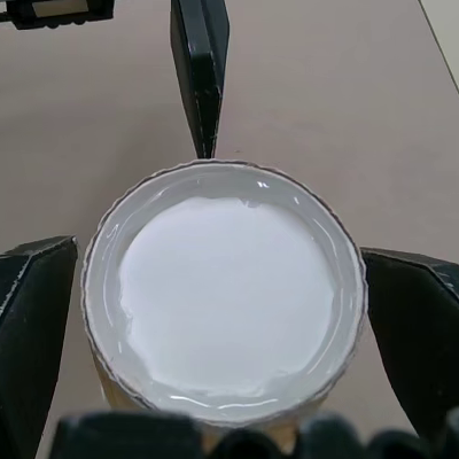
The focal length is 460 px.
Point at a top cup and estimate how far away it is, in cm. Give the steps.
Location: (224, 288)
Edge pixels: (91, 242), (349, 358)
Size in pixels = √((349 − 91)² + (358 − 242)²) = 283 px
Real size ≈ 5.4 cm
Distance = focal length × real size / size in pixels = 460 × 5.4 / 283 = 8.8 cm
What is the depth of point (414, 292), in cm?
7.9
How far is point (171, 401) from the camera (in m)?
0.076
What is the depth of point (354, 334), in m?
0.079
